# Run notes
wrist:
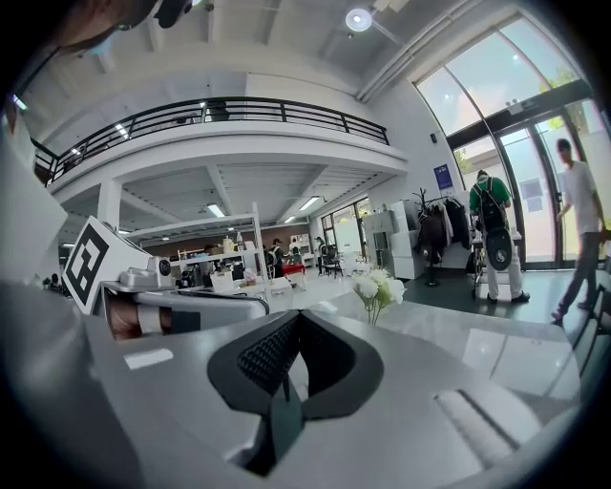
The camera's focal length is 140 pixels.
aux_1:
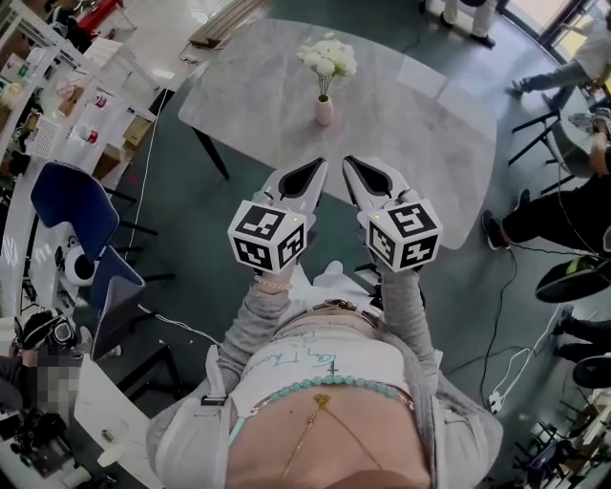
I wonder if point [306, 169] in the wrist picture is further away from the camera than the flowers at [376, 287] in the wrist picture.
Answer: yes
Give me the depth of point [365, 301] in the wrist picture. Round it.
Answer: Its depth is about 0.4 m.
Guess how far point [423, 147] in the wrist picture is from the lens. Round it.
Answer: I'd estimate 2.2 m.
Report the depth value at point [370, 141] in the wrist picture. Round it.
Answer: Maybe 2.2 m.
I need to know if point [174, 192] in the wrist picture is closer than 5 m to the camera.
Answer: yes
